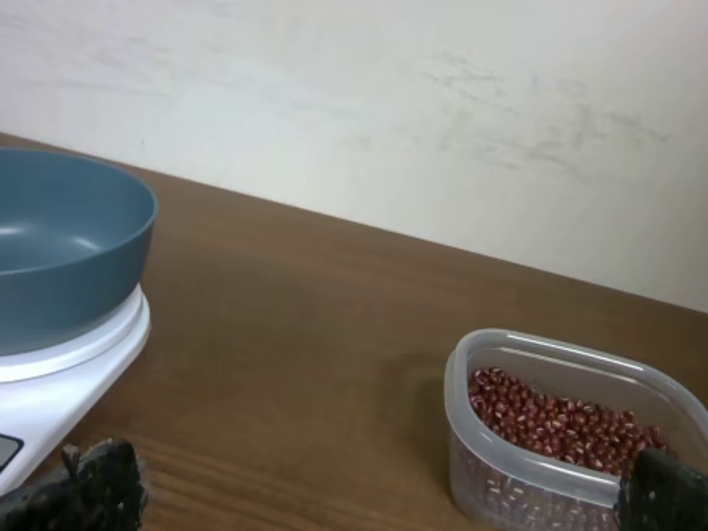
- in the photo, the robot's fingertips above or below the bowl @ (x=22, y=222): below
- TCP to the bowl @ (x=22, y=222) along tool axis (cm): 26
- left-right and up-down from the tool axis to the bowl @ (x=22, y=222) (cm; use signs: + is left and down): (26, 4)
